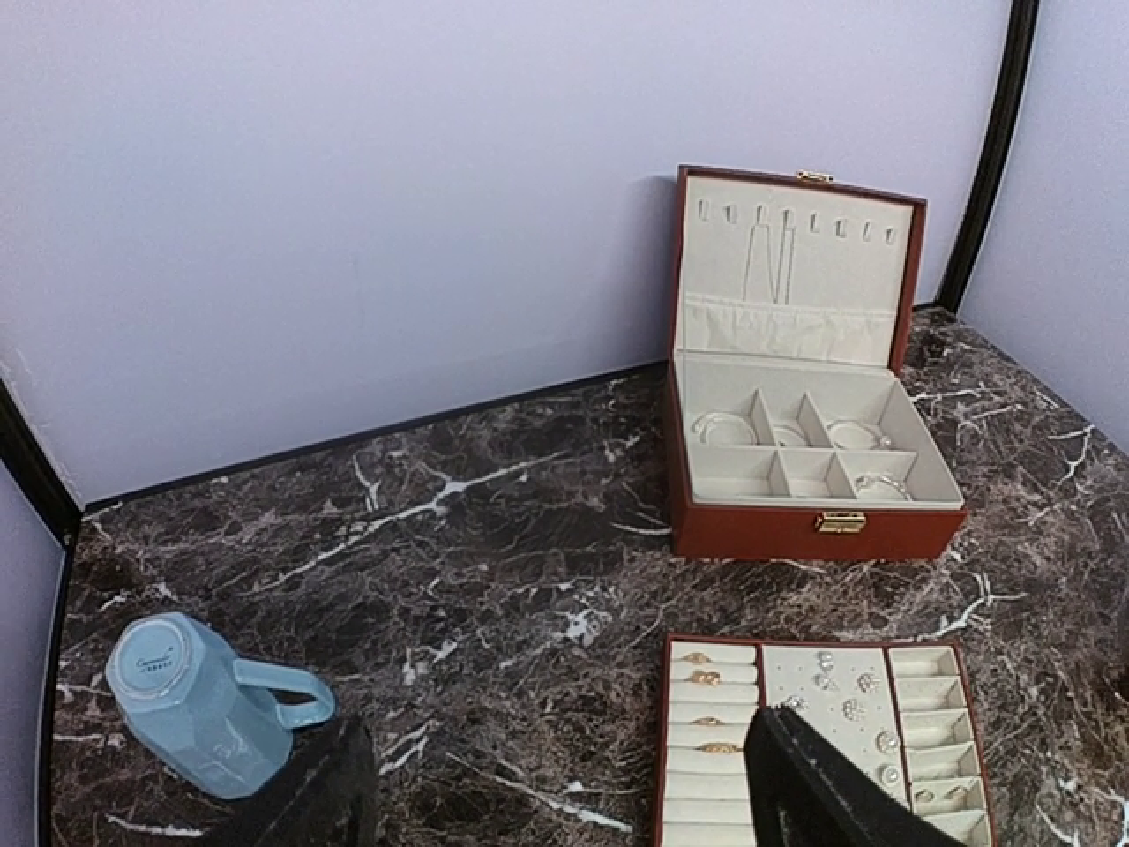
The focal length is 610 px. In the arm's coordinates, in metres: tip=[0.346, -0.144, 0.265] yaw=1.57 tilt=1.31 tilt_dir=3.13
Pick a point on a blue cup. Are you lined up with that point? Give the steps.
Blue cup: pixel (186, 704)
Spot straight below the gripper: below the image
Gap right in the image ~ -0.176 m
Gap up in the image ~ 0.060 m
Image right, in the arm's axes = (cos(yaw), sin(yaw)) = (cos(1.57), sin(1.57)) = (0.001, 1.000)
Image up, in the arm's axes = (-sin(yaw), cos(yaw)) = (-1.000, 0.001)
Move = gap right * image right + gap up * image up = -0.176 * (0.001, 1.000) + 0.060 * (-1.000, 0.001) = (-0.060, -0.176) m
New position = tip + move = (0.346, -0.144) + (-0.060, -0.176) = (0.286, -0.320) m
Length of the move = sqrt((-0.060)**2 + (-0.176)**2) = 0.186 m
Lined up (within 0.02 m)? 0.186 >= 0.02, so no
